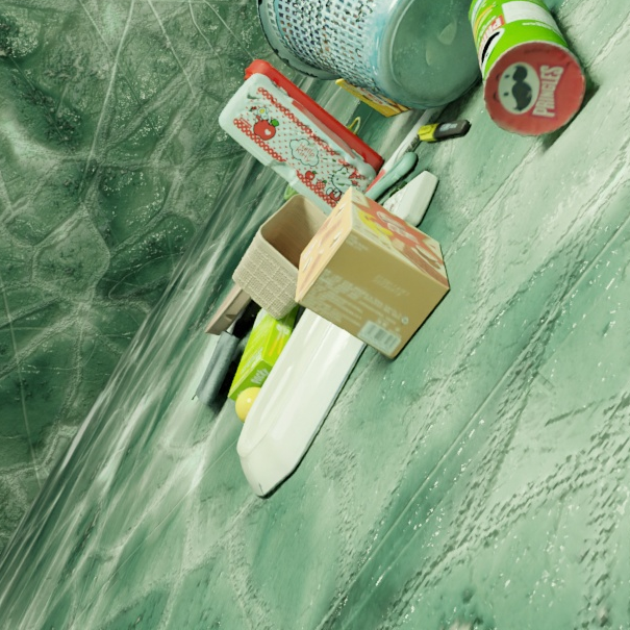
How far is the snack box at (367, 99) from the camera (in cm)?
122.8
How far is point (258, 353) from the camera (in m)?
1.143
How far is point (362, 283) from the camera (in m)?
0.734
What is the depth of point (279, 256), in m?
1.056
